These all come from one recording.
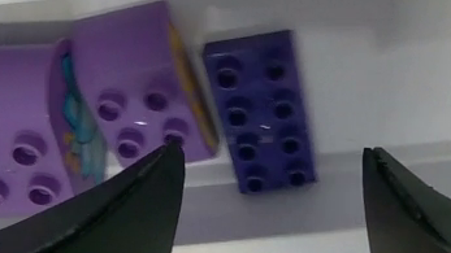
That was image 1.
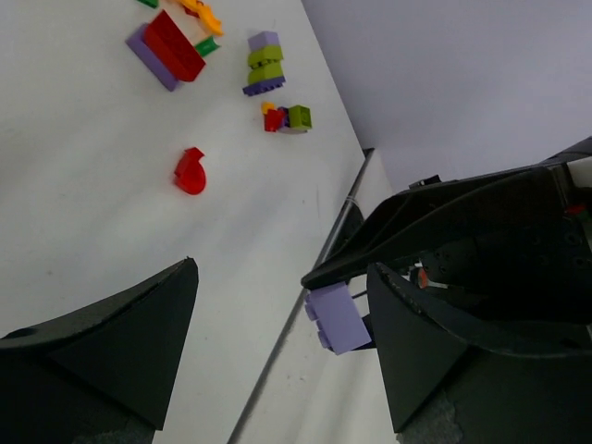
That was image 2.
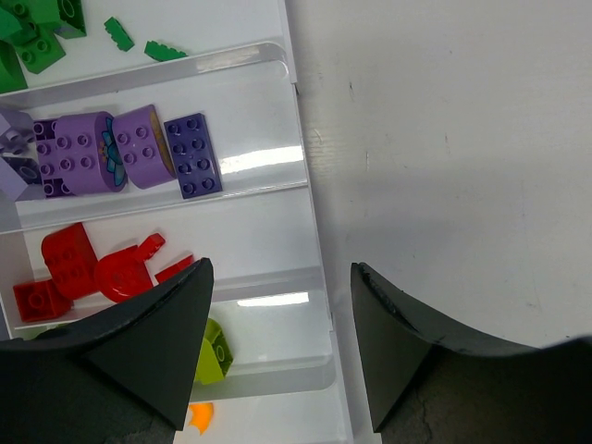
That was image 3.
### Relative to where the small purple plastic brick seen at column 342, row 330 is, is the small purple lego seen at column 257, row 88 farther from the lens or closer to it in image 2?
Farther

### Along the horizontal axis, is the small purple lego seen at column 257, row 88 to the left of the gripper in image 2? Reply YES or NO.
YES

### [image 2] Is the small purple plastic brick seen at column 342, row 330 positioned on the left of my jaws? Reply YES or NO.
NO

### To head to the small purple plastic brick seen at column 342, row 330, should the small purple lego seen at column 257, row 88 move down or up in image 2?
Down

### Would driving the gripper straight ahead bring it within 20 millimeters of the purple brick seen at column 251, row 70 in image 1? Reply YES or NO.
YES

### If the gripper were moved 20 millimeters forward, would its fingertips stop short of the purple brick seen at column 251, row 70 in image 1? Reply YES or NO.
YES

